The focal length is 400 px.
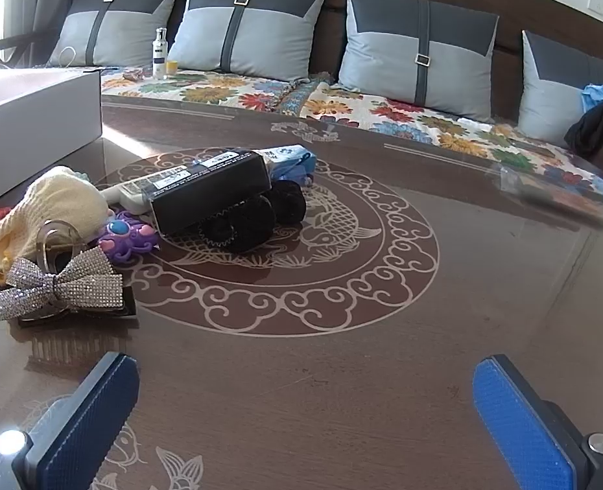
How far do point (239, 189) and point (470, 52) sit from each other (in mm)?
1235

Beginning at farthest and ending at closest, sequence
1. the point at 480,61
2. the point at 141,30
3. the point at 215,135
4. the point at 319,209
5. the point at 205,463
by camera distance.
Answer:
the point at 141,30 > the point at 480,61 > the point at 215,135 > the point at 319,209 > the point at 205,463

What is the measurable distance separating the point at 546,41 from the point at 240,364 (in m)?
1.58

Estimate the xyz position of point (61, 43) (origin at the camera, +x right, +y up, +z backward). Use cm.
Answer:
(-104.4, 87.5, -134.6)

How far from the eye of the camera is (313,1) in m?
1.24

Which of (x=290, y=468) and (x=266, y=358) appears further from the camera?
(x=266, y=358)

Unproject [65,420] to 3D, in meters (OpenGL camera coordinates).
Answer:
(-0.053, -0.040, -0.072)

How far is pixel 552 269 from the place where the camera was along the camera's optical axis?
0.36 metres

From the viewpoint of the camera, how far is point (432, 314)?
28.6 centimetres

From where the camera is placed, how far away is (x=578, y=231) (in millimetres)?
452

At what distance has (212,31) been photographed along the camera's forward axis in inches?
49.32

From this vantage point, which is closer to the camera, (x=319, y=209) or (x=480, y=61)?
(x=319, y=209)

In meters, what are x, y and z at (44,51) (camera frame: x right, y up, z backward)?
(-1.190, 0.890, -1.405)

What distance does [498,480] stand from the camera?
172mm

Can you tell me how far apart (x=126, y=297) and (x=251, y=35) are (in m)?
1.25

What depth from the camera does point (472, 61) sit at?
1.19 m

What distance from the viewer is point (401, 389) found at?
0.23 meters

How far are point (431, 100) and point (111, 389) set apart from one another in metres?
1.33

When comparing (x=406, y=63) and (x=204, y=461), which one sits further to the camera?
(x=406, y=63)

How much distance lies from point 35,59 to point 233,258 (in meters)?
1.79

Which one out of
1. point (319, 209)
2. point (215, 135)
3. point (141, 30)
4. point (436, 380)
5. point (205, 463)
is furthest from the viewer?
point (141, 30)

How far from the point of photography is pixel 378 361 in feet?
0.80

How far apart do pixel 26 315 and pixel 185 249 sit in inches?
5.58
